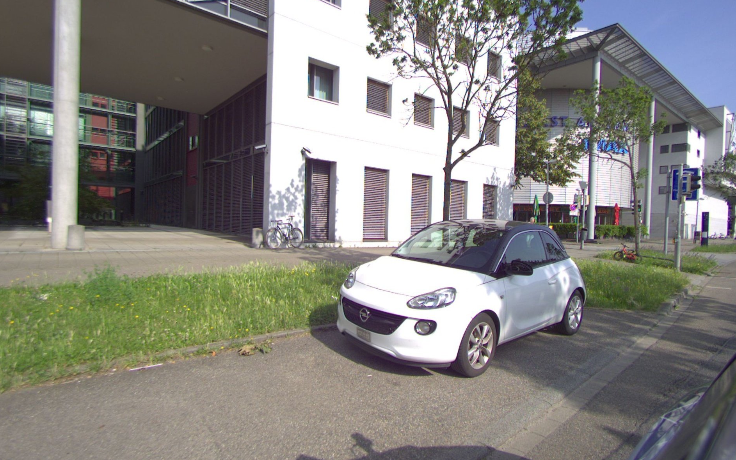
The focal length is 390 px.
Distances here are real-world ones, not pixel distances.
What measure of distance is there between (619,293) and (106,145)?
147 ft

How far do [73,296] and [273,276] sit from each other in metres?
2.63

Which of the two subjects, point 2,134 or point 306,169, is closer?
point 306,169

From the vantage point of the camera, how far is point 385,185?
1647 cm

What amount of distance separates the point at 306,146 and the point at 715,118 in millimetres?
70226

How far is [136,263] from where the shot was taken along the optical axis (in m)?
8.37

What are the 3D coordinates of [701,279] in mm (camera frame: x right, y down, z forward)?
(10207, 1457, 12055)

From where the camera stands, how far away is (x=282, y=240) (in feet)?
43.4

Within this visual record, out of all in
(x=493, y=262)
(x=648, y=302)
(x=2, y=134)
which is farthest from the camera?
(x=2, y=134)

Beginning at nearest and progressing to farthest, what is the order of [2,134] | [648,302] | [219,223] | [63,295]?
1. [63,295]
2. [648,302]
3. [219,223]
4. [2,134]

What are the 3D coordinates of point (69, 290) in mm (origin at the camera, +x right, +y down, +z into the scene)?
(-3957, 766, 5080)

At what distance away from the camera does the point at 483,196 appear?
804 inches

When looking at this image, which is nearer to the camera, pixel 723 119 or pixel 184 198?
pixel 184 198

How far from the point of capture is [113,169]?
38.6 meters

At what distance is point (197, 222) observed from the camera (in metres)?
24.3

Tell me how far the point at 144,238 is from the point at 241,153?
20.1 ft

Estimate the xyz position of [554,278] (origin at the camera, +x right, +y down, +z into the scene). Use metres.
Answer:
(2.27, 0.56, 4.76)

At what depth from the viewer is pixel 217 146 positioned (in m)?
21.9

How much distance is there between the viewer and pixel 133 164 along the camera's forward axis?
39840 mm

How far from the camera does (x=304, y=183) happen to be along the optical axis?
583 inches

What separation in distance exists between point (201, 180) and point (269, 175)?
13104mm

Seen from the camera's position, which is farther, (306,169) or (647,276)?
(306,169)

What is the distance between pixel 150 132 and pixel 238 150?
2422 cm
